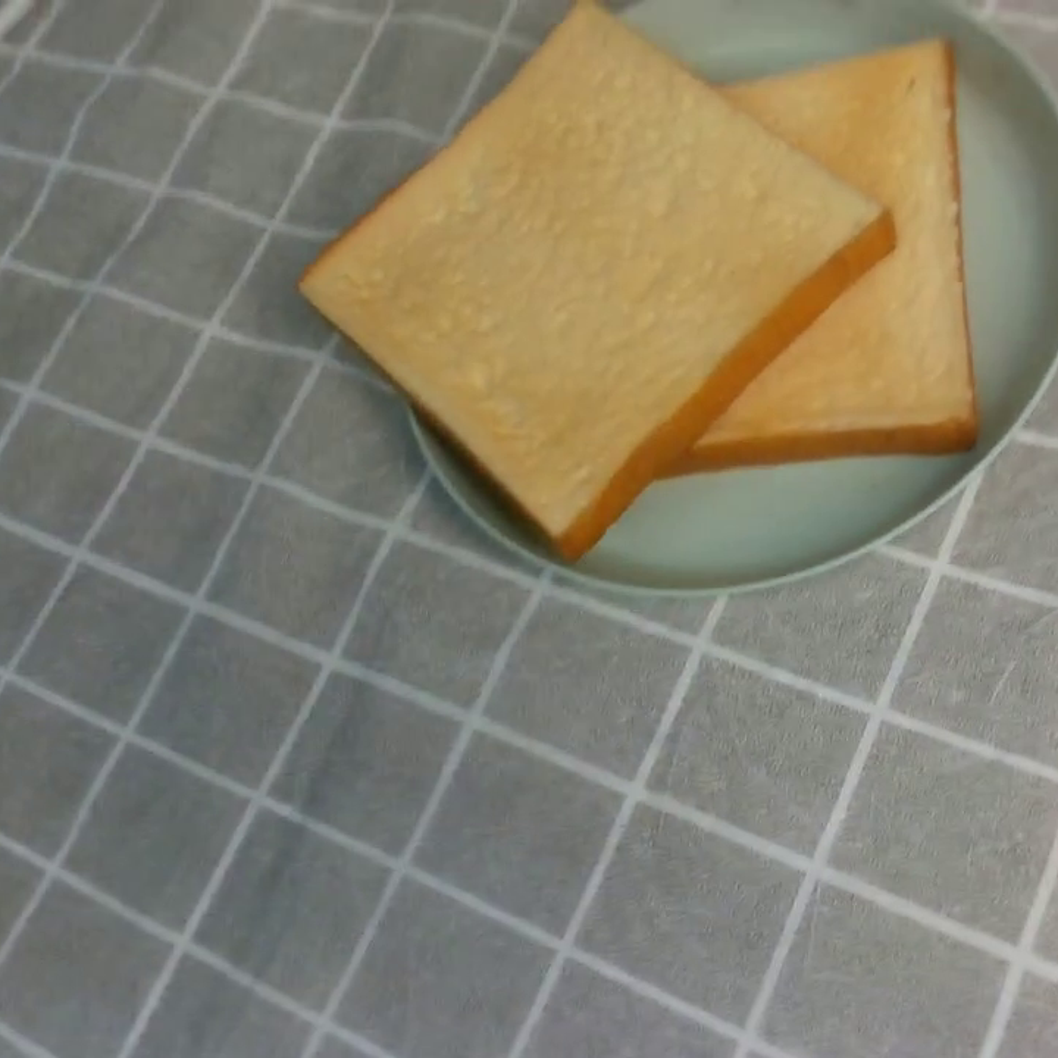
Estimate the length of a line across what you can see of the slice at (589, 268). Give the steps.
Physical size ≈ 11.2 cm
Opposite edges: (434, 422), (744, 116)
Apparent size = sqrt((744 - 434)^2 + (422 - 116)^2) = 436 px
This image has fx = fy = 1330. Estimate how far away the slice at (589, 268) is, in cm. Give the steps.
Depth = focal length * physical size / apparent size = 1330 * 11.2 / 436 = 34.2 cm
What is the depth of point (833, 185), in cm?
33.1
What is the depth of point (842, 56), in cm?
37.6
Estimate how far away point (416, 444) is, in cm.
38.0
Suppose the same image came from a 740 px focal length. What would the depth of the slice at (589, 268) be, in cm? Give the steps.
Depth = focal length * physical size / apparent size = 740 * 11.2 / 436 = 19.0 cm
